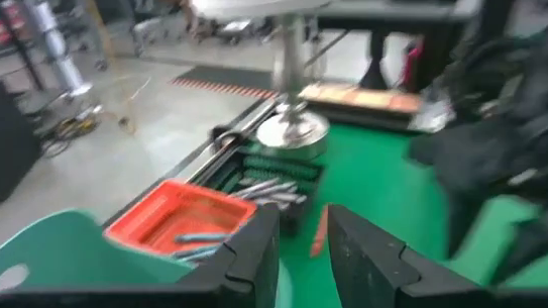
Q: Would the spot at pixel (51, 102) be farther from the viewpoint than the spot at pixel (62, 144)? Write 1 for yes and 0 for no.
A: 1
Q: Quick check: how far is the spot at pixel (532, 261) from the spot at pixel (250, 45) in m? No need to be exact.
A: 4.1 metres.
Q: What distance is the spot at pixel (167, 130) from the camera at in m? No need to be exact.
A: 2.5 metres.
